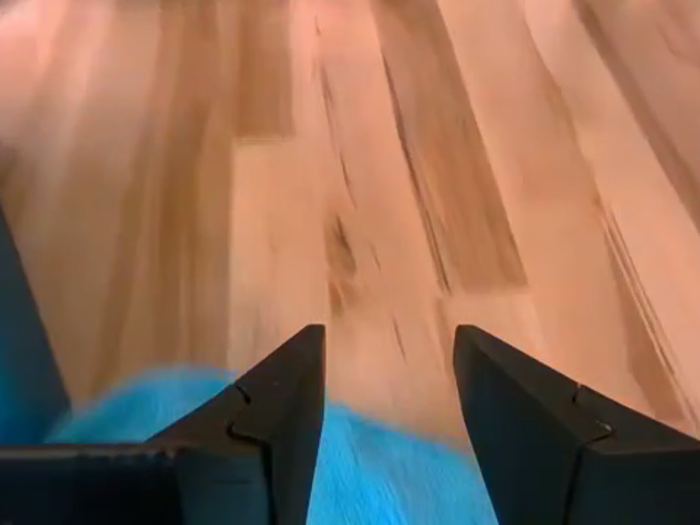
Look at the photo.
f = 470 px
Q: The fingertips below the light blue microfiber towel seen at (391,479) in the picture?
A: No.
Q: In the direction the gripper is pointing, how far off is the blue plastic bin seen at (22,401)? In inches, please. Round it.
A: Estimated 2 in.
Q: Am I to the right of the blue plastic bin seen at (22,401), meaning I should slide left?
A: yes
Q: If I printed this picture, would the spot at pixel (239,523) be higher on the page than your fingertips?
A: No.
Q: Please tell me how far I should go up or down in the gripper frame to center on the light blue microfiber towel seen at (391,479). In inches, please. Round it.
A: It's 3 in down.
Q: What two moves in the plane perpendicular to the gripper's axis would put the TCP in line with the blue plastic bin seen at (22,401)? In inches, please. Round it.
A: It's 5 in left and 2 in down.
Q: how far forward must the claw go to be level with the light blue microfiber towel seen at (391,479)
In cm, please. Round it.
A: Approx. 4 cm.
